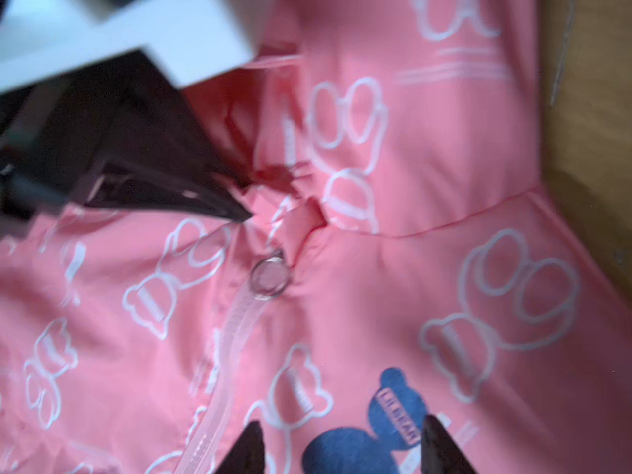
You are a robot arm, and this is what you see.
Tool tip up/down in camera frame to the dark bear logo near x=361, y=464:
down
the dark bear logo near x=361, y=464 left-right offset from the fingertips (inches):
right 0.5
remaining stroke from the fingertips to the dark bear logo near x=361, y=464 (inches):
1.1
